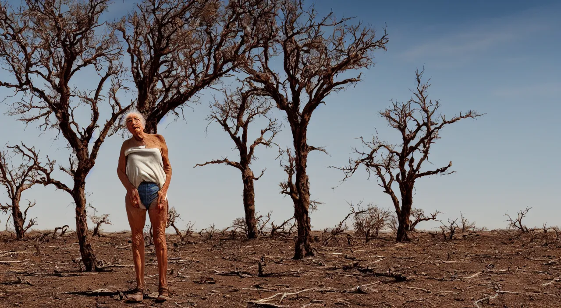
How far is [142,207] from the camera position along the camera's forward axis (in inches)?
335

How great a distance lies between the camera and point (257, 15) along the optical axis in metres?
13.3

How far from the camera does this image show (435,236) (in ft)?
77.6

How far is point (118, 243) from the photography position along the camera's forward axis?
19.6 meters

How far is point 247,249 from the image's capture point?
60.0 feet

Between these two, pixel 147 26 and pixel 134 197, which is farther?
pixel 147 26

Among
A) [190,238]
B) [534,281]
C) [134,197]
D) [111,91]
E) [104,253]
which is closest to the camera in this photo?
[134,197]

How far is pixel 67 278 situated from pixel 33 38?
5574 millimetres

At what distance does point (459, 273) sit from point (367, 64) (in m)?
6.12

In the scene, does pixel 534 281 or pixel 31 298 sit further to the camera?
pixel 534 281

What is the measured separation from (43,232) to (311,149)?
1725 centimetres

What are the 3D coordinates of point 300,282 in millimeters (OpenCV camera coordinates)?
(417, 2629, 10828)

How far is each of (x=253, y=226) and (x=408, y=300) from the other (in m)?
14.0

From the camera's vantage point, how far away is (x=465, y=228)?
79.0ft

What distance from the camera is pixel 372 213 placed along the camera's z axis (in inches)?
894

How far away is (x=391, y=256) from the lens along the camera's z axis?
1585 cm

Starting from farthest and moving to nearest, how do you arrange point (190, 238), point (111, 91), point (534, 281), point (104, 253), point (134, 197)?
point (190, 238)
point (104, 253)
point (111, 91)
point (534, 281)
point (134, 197)

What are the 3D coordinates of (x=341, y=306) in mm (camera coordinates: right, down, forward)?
(989, 2489, 8633)

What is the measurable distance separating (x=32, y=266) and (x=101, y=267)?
246 cm

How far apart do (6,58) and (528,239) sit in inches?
767

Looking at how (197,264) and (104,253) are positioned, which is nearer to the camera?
(197,264)

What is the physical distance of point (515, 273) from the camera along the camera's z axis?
1252 cm

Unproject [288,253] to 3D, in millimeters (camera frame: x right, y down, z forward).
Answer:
(240, 3120, 16578)
